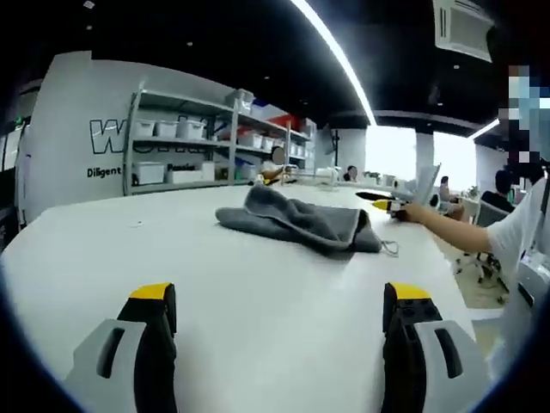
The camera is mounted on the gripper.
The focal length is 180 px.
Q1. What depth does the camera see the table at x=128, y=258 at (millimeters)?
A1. It's roughly 191 mm from the lens.

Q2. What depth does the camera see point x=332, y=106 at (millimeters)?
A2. It's roughly 4314 mm from the lens.

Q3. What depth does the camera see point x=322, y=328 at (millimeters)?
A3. It's roughly 125 mm from the lens.

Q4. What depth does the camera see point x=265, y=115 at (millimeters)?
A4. It's roughly 4033 mm from the lens.

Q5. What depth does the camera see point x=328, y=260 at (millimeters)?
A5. It's roughly 252 mm from the lens.

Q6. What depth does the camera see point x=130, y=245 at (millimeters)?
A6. It's roughly 229 mm from the lens.

